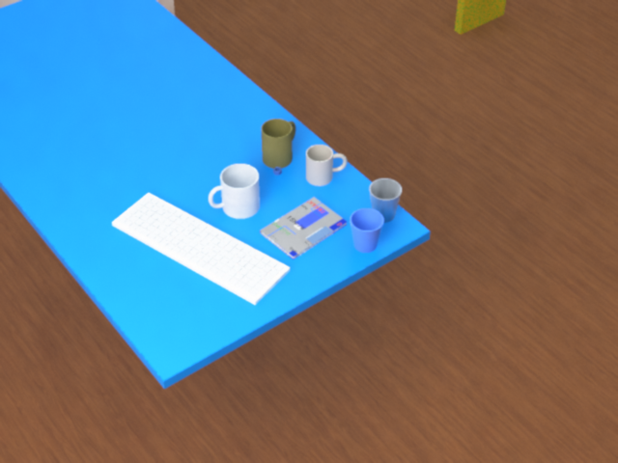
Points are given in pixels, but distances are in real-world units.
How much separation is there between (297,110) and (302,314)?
1070mm

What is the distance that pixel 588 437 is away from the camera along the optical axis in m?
3.122

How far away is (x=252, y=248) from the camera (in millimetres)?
2486

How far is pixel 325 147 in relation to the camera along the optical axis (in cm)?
265.0

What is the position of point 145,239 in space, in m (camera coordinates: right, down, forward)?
(-0.386, 0.019, 2.506)

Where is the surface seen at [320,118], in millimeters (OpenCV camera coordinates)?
(44, -446, 4185)

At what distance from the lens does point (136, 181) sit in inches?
105.19

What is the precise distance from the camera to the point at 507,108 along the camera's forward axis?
4.229m

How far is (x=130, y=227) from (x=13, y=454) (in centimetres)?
95.7

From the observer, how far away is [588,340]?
3.382m

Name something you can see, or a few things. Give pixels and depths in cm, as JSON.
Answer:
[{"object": "keyboard", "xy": [202, 248], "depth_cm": 248.2}]

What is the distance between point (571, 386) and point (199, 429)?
1137mm

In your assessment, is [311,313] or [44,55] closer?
[44,55]

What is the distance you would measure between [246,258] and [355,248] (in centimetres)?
25.9

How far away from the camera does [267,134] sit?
271.3 centimetres

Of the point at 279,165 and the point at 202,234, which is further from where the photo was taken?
the point at 279,165

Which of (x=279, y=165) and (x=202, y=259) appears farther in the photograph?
(x=279, y=165)

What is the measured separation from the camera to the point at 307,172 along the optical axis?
8.703ft
